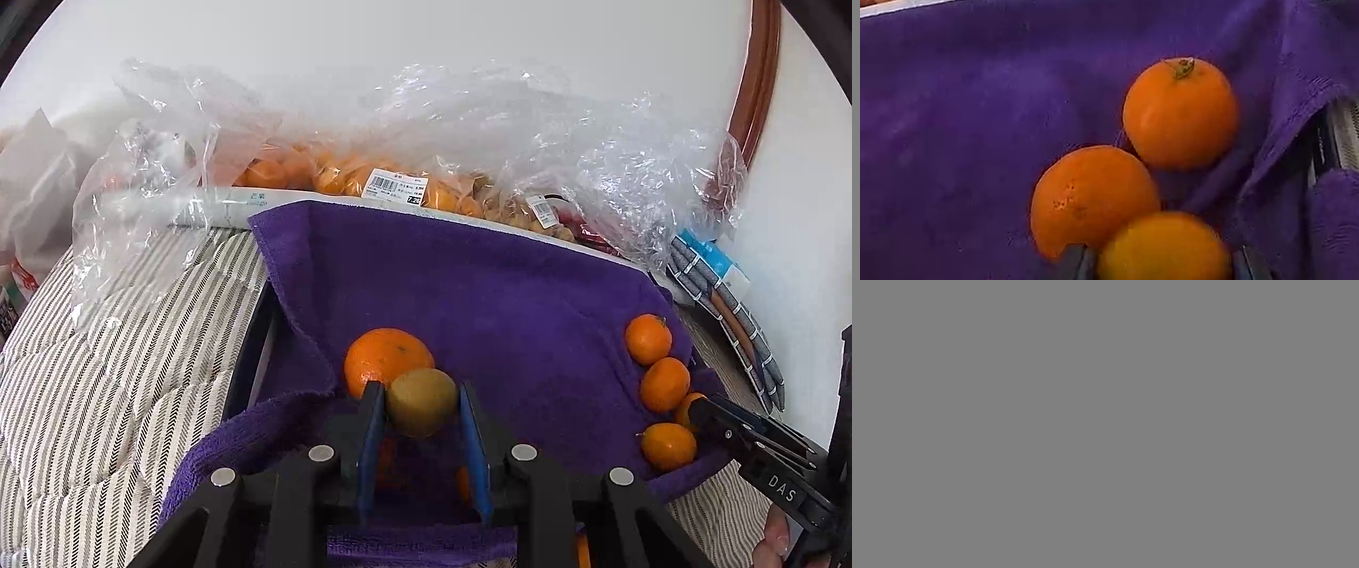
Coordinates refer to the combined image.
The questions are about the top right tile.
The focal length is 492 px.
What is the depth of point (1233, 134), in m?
0.17
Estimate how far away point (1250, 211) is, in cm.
15.3
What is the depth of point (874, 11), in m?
0.28
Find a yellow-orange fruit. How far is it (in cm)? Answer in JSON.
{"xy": [1164, 275], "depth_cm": 10.8}
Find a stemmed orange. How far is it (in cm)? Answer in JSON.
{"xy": [1180, 114], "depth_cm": 16.7}
